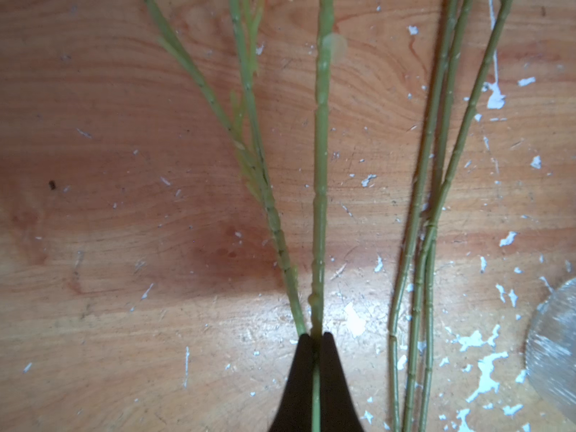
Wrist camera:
How far from the camera would you say point (400, 26) is (inches)? About 4.5 inches.
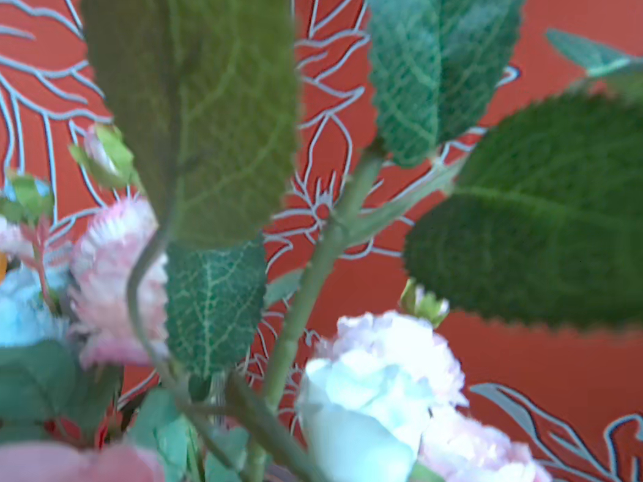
How far from the camera would you say point (345, 455) is (inches)? About 6.1 inches.
